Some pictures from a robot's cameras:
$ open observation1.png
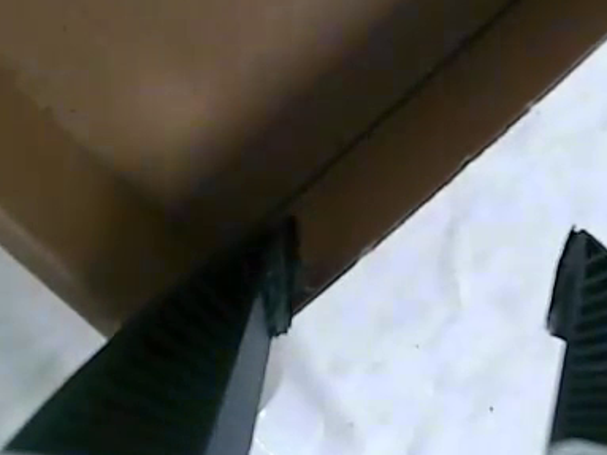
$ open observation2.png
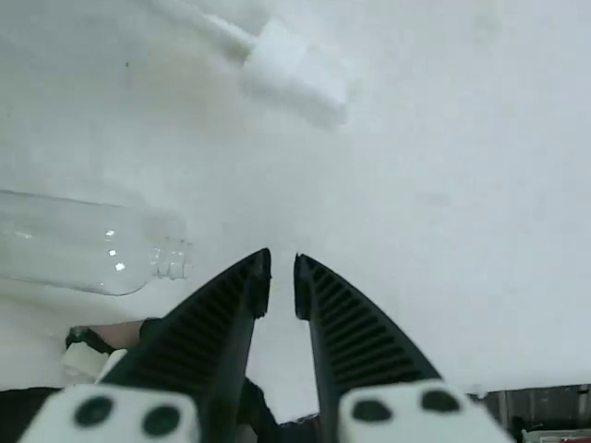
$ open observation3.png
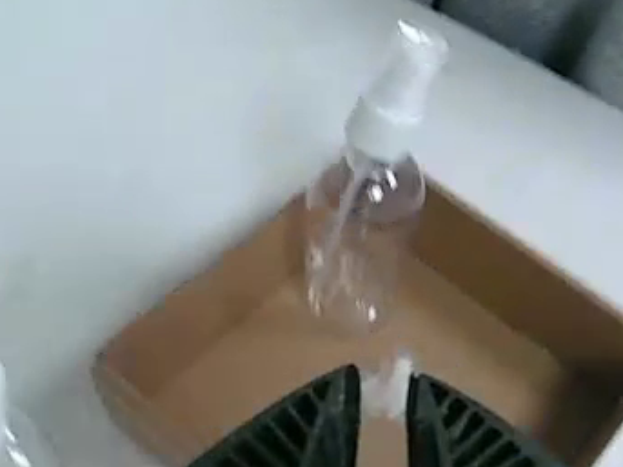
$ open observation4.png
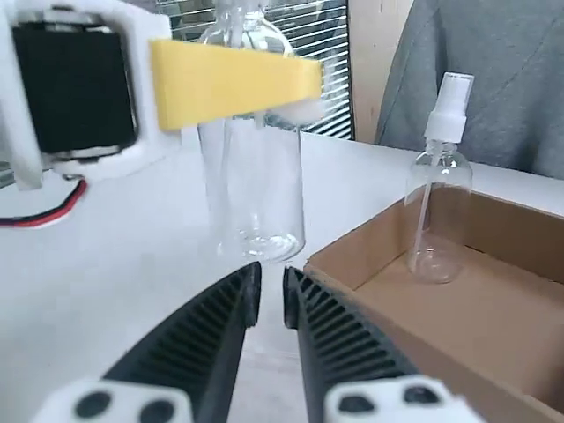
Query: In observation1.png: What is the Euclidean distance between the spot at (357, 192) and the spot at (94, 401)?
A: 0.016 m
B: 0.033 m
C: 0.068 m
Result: C
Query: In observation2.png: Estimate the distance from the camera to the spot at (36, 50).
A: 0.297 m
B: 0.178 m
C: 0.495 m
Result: B
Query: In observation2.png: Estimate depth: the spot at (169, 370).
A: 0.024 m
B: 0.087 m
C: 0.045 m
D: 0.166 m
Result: B
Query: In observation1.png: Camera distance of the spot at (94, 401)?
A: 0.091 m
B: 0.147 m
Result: A
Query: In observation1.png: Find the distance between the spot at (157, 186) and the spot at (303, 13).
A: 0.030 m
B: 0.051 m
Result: B
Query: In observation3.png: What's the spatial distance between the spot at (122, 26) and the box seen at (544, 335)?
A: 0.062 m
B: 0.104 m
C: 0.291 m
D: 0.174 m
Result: C
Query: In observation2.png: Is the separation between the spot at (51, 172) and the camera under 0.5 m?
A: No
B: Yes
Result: B
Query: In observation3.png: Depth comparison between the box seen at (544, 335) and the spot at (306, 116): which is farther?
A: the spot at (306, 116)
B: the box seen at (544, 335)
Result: A
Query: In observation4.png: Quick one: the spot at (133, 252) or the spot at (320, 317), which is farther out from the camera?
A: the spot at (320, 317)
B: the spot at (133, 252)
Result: B
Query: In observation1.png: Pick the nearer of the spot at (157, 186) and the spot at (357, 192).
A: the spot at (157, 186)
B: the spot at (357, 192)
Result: B
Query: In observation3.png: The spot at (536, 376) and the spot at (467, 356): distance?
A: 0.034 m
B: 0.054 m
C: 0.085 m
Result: A
